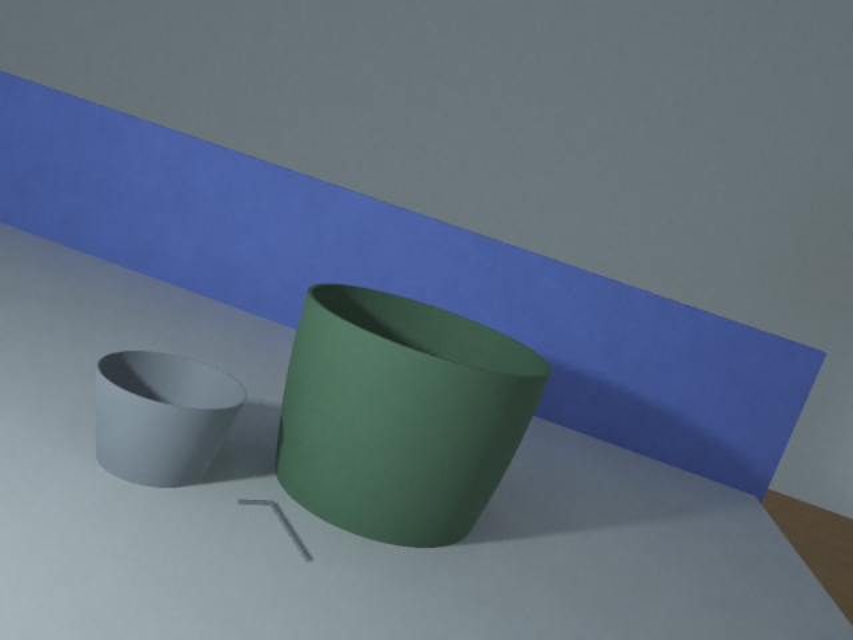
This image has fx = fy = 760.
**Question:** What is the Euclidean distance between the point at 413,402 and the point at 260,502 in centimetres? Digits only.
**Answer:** 14.5

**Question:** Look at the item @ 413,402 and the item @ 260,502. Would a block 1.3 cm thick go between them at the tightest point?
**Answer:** Yes

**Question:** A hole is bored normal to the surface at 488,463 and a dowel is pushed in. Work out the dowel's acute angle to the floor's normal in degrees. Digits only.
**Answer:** 83

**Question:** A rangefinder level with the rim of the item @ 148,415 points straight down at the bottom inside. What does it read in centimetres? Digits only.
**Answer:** 6.7

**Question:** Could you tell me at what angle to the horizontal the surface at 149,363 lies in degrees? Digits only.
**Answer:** 80

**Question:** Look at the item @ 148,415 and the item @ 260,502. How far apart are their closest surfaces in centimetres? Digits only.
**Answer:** 3.6

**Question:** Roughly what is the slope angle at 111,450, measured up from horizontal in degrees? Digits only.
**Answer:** 77

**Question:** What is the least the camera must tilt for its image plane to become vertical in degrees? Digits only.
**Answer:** 10

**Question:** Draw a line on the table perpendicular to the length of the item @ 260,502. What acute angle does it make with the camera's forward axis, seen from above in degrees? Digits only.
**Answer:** 59

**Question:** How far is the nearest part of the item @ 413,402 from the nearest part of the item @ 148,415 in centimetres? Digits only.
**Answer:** 3.3

